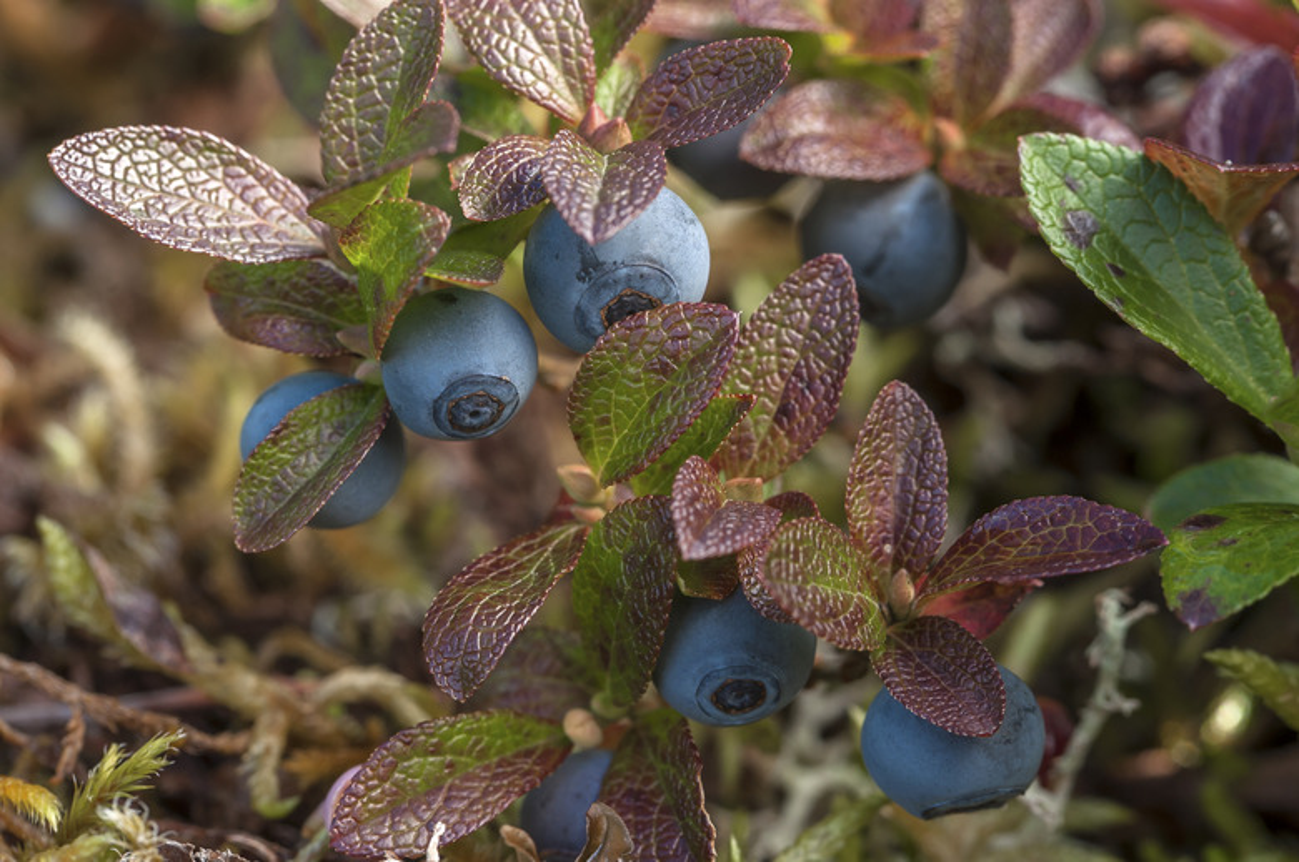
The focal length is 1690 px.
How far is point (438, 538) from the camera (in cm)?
11.3
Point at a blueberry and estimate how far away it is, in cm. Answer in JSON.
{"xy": [951, 756], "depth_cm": 7.2}
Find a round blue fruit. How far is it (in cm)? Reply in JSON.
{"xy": [613, 270], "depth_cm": 7.3}
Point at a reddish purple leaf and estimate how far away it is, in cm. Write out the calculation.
Location: (190, 193)
Opposite edges: (54, 150), (320, 237)
Size in pixels = sqrt((320 - 54)^2 + (237 - 150)^2) = 280 px
Actual size ≈ 1.2 cm
Distance = focal length * actual size / size in pixels = 1690 * 1.2 / 280 = 7.2 cm
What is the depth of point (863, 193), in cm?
8.8
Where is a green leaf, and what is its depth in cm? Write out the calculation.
Location: (1156, 262)
Opposite edges: (1030, 135), (1286, 391)
Size in pixels = sqrt((1286 - 1030)^2 + (391 - 135)^2) = 362 px
Actual size ≈ 1.7 cm
Distance = focal length * actual size / size in pixels = 1690 * 1.7 / 362 = 7.9 cm
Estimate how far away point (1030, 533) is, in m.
0.073
